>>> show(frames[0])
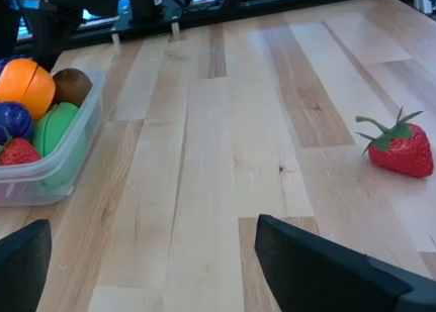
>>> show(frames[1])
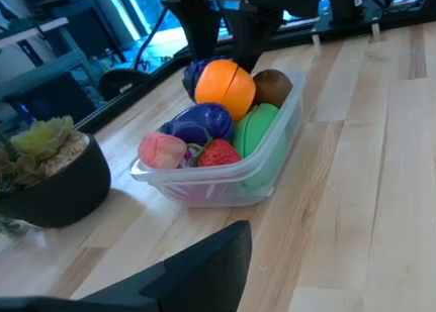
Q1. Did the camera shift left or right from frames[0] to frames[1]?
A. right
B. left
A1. B

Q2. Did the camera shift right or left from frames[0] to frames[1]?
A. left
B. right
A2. A

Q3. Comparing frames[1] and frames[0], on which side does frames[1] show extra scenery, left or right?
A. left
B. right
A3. A

